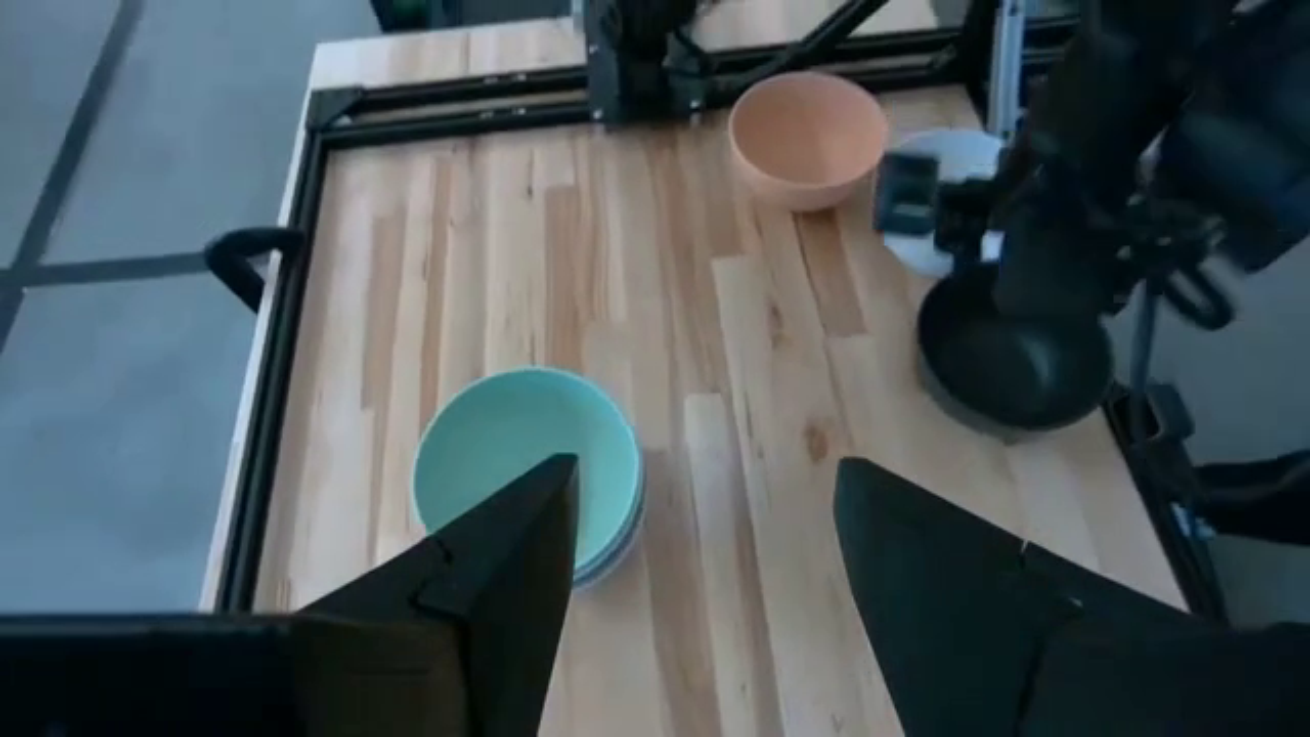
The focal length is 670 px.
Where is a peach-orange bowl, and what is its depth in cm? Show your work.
Position in the image: (807, 121)
Opposite edges: (731, 141), (887, 141)
Span in the image = 887 - 731 = 156 px
Actual span ≈ 15.0 cm
Depth = focal length · actual span / span in the image = 670 · 15.0 / 156 = 64.4 cm
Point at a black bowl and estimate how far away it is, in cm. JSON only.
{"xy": [1016, 375], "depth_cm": 55.7}
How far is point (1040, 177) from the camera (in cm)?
36.8
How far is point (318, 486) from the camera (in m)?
0.564
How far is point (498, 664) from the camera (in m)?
0.070
